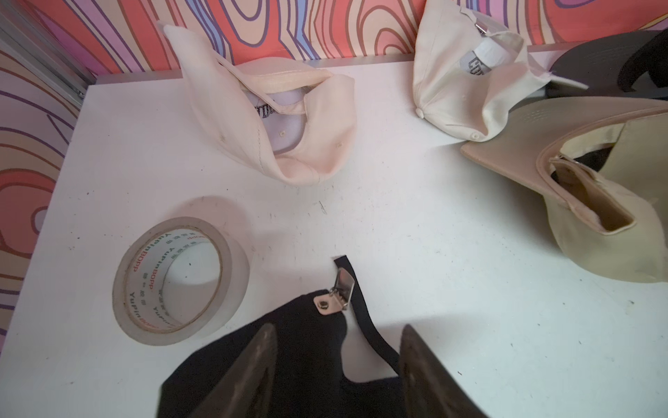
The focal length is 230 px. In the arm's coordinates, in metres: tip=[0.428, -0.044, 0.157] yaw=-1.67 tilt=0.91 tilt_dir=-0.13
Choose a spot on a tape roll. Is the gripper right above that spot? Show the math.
Tape roll: pixel (182, 241)
Where the gripper would land: (329, 328)
Offset right in the image: about -0.146 m
Offset up in the image: about 0.074 m
Image right, in the arm's axes = (cos(yaw), sin(yaw)) = (cos(-1.67), sin(-1.67)) = (-0.099, -0.995)
Image up, in the arm's axes = (-sin(yaw), cos(yaw)) = (0.995, -0.099)
Move = offset right * image right + offset up * image up = -0.146 * (-0.099, -0.995) + 0.074 * (0.995, -0.099) = (0.088, 0.138) m
Target = tip + move = (0.428, -0.044) + (0.088, 0.138) = (0.516, 0.094) m
Distance to move = sqrt(0.088^2 + 0.138^2) = 0.164 m
Lined up (within 0.02 m)? 0.164 >= 0.02, so no
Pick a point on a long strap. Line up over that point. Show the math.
Long strap: pixel (379, 344)
Where the gripper would land: (329, 328)
Offset right in the image: about 0.046 m
Offset up in the image: about -0.012 m
Image right, in the arm's axes = (cos(yaw), sin(yaw)) = (cos(-1.67), sin(-1.67)) = (-0.099, -0.995)
Image up, in the arm's axes = (-sin(yaw), cos(yaw)) = (0.995, -0.099)
Move = offset right * image right + offset up * image up = 0.046 * (-0.099, -0.995) + (-0.012) * (0.995, -0.099) = (-0.016, -0.045) m
Target = tip + move = (0.428, -0.044) + (-0.016, -0.045) = (0.412, -0.089) m
Distance to move = sqrt((-0.016)^2 + (-0.045)^2) = 0.048 m
Lined up before moving (within 0.02 m)? 0.048 >= 0.02, so no
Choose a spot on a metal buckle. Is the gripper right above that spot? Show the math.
Metal buckle: pixel (332, 302)
Where the gripper would land: (329, 328)
Offset right in the image: about 0.003 m
Offset up in the image: about 0.022 m
Image right, in the arm's axes = (cos(yaw), sin(yaw)) = (cos(-1.67), sin(-1.67)) = (-0.099, -0.995)
Image up, in the arm's axes = (-sin(yaw), cos(yaw)) = (0.995, -0.099)
Move = offset right * image right + offset up * image up = 0.003 * (-0.099, -0.995) + 0.022 * (0.995, -0.099) = (0.022, -0.005) m
Target = tip + move = (0.428, -0.044) + (0.022, -0.005) = (0.450, -0.049) m
Distance to move = sqrt(0.022^2 + (-0.005)^2) = 0.023 m
Lined up (within 0.02 m)? 0.023 >= 0.02, so no
